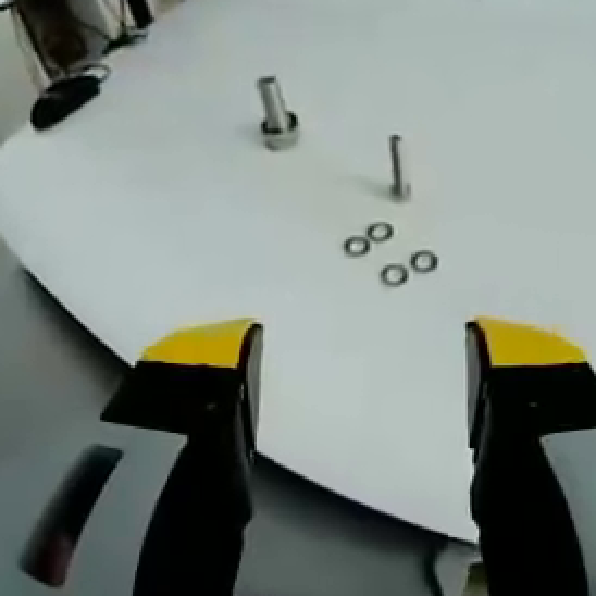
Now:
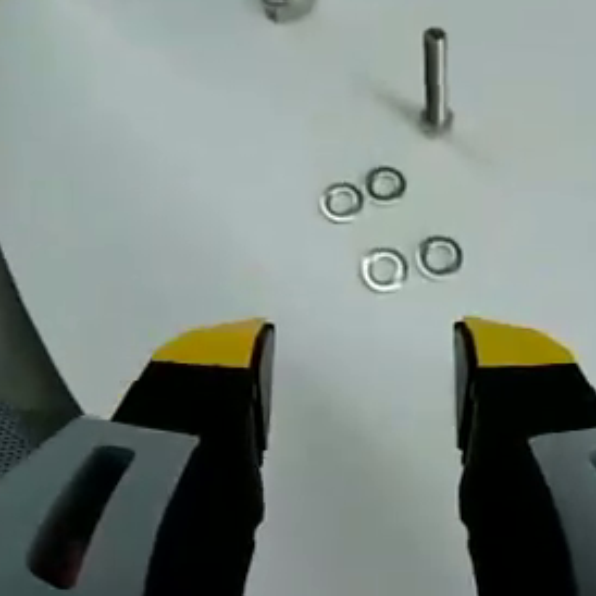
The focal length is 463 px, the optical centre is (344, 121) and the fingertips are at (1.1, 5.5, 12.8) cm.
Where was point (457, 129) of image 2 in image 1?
[415, 193]
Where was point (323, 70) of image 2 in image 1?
[318, 175]
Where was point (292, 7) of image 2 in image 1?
[285, 139]
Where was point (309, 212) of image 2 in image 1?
[337, 257]
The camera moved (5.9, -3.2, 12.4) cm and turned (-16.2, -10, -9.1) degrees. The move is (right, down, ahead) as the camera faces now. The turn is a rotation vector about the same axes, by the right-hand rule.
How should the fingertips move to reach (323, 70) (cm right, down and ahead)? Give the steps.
Same point in image 1: (318, 175)
Lens distortion: small
Corrected for the turn = (318, 175) rotated by (16.2, 10, 9.1) degrees = (402, 45)
Shift in x = 402 - 323 = 79 px
Pixels from centre = 402 - 344 = 58 px
Depth = (focal length × move right - pixels from centre × move ahead) / shift = (463 × 5.9 - 58 × 12.4) / 79 = (2731.7 - 719.2) / 79 = 2012.5 / 79 = 25.5 cm
Right of the camera = (x - centre x) × depth / focal length = (323 - 344) × 25.5 / 463 = -1.2 cm
Down from the camera = (y - centre y) × depth / focal length = (70 - 121) × 25.5 / 463 = -2.8 cm
From the fingertips = (right, down, depth) - fingertips = (-1.2, -2.8, 25.5) - (1.1, 5.5, 12.8) = (-2.3, -8.3, 12.7) cm
Would the fingertips close on that exact spot? no
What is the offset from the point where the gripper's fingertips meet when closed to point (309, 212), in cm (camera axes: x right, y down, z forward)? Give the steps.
Same point in image 1: (337, 257)
Lens distortion: small
Corrected for the turn = (337, 257) rotated by (16.2, 10, 9.1) degrees = (407, 127)
Shift in x = 407 - 309 = 98 px
Pixels from centre = 407 - 344 = 63 px
Depth = (focal length × move right - pixels from centre × move ahead) / shift = (463 × 5.9 - 63 × 12.4) / 98 = (2731.7 - 781.2) / 98 = 1950.5 / 98 = 19.9 cm
Right of the camera = (x - centre x) × depth / focal length = (309 - 344) × 19.9 / 463 = -1.5 cm
Down from the camera = (y - centre y) × depth / focal length = (212 - 121) × 19.9 / 463 = 3.9 cm
From the fingertips = (right, down, depth) - fingertips = (-1.5, 3.9, 19.9) - (1.1, 5.5, 12.8) = (-2.6, -1.6, 7.1) cm
Would the fingertips close on that exact spot? no
